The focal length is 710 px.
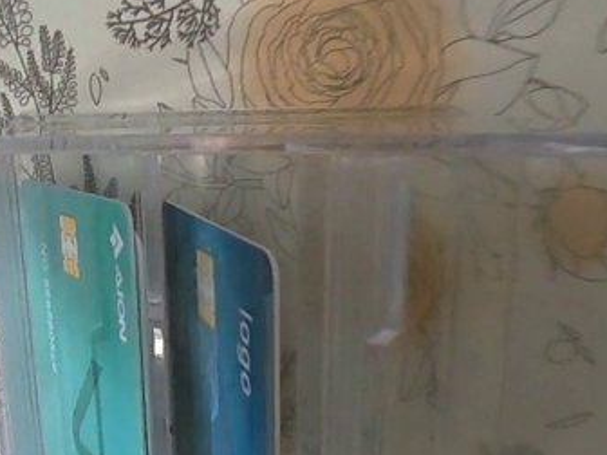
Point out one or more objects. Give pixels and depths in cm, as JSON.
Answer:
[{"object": "blue card", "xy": [235, 434], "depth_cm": 8.9}, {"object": "teal card", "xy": [82, 380], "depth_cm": 11.6}]

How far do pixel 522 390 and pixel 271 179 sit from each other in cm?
6.6

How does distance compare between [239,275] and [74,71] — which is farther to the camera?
[74,71]

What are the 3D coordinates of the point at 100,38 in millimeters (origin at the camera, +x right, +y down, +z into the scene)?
(-42, -39, 144)

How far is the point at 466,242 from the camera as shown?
142 millimetres

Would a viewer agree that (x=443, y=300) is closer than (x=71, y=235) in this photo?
No

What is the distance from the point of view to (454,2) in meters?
0.14

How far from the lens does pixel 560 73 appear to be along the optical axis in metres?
0.14

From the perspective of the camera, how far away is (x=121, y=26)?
0.14m

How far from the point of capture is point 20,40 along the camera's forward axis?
146mm

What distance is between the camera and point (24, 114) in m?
0.15

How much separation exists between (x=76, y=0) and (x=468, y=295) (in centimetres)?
9.9

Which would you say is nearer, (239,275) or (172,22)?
(239,275)

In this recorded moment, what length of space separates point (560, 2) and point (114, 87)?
85 mm

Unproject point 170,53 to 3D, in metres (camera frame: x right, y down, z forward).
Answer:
(-0.027, -0.035, 0.143)

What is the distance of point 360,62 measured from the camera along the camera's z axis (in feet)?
0.46

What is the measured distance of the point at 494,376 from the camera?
0.478ft
